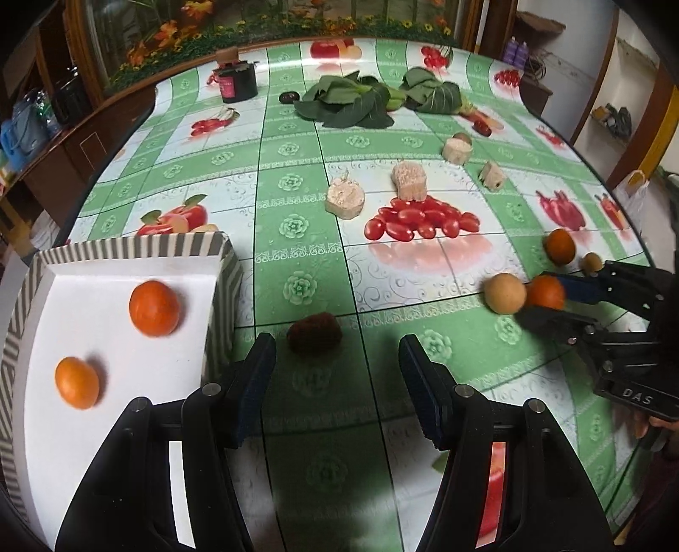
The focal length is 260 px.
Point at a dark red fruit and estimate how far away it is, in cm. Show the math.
Pixel: (315, 333)
Edge pixels: (288, 343), (341, 327)
Apparent span = √((341 − 288)² + (343 − 327)²) = 55 px
True span ≈ 2.8 cm
Distance from the camera = focal length × true span ÷ apparent span = 260 × 2.8 ÷ 55 = 13.2 cm
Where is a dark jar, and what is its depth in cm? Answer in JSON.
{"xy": [238, 79], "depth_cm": 27.4}
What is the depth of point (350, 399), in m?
0.122
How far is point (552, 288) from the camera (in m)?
0.124
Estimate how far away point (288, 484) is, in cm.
9.7
